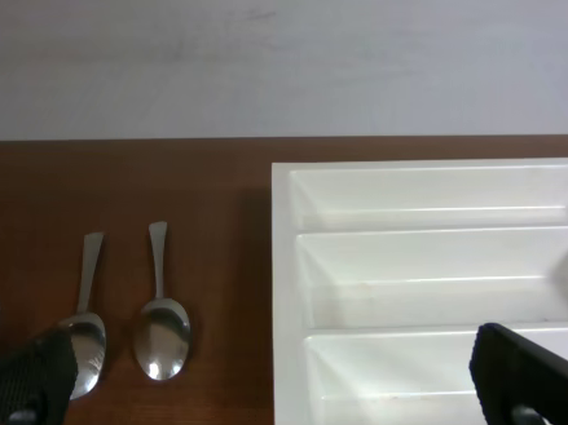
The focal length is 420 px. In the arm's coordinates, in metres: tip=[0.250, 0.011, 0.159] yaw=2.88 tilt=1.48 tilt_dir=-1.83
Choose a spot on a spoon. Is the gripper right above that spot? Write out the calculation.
Spoon: pixel (164, 332)
Spot straight below the gripper: below the picture
Offset right in the picture ≈ -0.083 m
Offset up in the picture ≈ 0.141 m
Picture right, in the arm's axes = (cos(yaw), sin(yaw)) = (cos(2.88), sin(2.88)) = (-0.966, 0.259)
Picture up, in the arm's axes = (-sin(yaw), cos(yaw)) = (-0.259, -0.966)
Move = offset right × picture right + offset up × picture up = -0.083 × (-0.966, 0.259) + 0.141 × (-0.259, -0.966) = (0.044, -0.158) m
New position = tip + move = (0.250, 0.011) + (0.044, -0.158) = (0.294, -0.147) m
Length of the move = √(0.044² + (-0.158)²) = 0.164 m
Lined up (within 0.02 m)? 0.164 ≥ 0.02, so no
